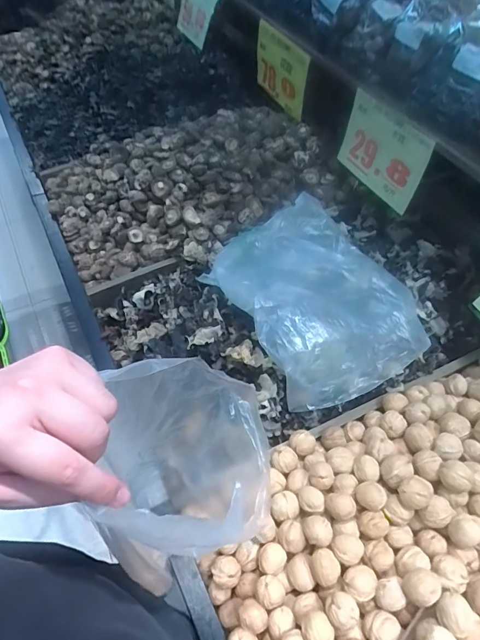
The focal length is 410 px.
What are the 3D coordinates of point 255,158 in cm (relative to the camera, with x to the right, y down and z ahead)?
(3.4, -35.3, 90.9)

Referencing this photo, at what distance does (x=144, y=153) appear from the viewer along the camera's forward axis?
0.880 metres

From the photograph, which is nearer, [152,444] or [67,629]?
[67,629]

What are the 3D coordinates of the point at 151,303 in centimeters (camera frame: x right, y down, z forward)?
(-15.6, -2.9, 73.1)

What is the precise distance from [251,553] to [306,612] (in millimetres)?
89

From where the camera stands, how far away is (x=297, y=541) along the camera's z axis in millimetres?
506

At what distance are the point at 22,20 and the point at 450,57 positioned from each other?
138.6cm

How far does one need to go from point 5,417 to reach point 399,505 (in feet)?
1.511

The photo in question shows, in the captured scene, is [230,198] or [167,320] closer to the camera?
[167,320]

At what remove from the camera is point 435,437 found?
0.568 meters

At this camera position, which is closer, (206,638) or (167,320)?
(206,638)

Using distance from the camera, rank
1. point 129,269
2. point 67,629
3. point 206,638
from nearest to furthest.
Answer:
point 67,629
point 206,638
point 129,269

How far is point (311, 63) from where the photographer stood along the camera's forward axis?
0.956 m

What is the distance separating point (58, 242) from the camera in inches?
33.72

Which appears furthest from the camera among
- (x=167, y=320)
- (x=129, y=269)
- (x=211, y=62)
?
(x=211, y=62)

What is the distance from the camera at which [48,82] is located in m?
1.244

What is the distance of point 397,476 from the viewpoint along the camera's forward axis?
1.703 ft

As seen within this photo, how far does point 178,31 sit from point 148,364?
1454 millimetres

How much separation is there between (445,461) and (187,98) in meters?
1.053

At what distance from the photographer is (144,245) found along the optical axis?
838 mm

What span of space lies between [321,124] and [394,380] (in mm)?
668

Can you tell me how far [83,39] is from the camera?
1.307 meters

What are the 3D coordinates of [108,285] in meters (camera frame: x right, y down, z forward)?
(-0.251, -0.065, 0.791)
